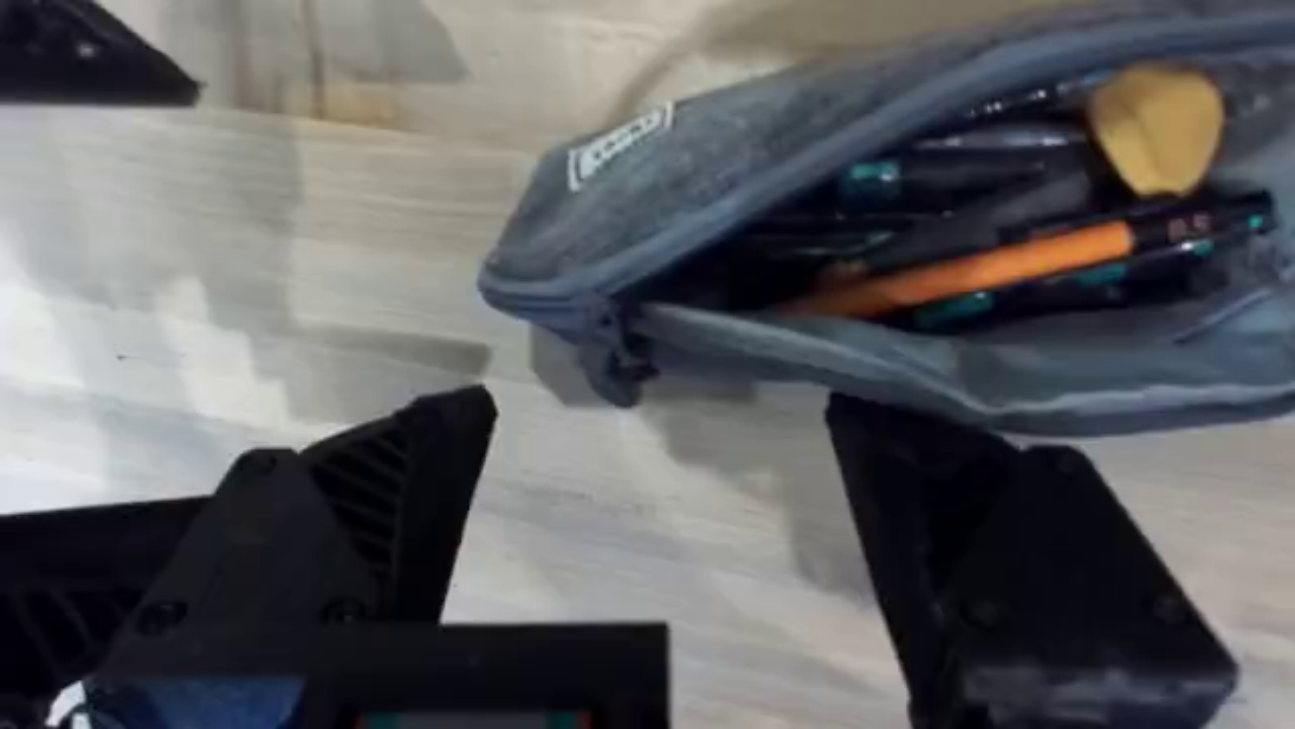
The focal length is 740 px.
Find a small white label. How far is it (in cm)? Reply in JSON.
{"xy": [587, 158], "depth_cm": 22.7}
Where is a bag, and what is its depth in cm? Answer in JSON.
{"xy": [644, 193], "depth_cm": 19.2}
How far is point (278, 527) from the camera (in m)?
0.148
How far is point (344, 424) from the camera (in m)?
0.323
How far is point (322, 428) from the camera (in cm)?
32.6
